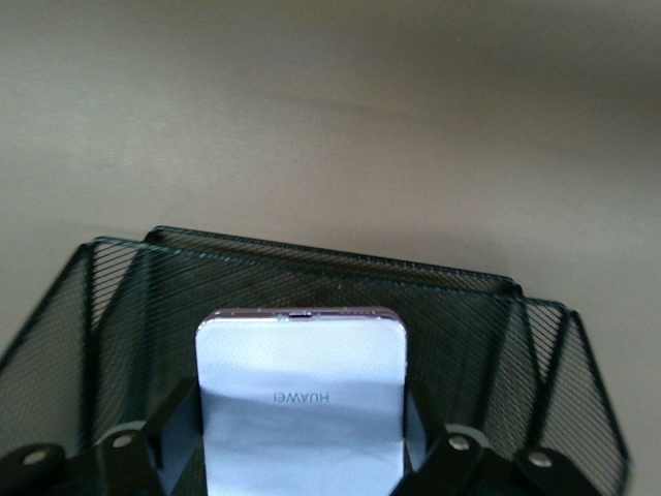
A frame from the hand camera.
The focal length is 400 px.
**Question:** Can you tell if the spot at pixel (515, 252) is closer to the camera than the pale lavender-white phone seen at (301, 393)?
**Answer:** No.

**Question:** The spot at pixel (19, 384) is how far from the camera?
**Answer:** 0.153 meters, roughly.

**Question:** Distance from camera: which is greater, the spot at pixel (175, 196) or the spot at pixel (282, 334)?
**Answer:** The farther one is the spot at pixel (175, 196).

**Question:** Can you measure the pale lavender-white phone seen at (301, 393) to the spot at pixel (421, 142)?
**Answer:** My estimate is 0.180 meters.

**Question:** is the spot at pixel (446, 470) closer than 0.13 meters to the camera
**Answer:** Yes.

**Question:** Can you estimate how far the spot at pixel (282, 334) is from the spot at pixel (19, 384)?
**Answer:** My estimate is 0.107 meters.

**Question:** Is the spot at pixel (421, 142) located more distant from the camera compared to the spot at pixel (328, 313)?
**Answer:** Yes.

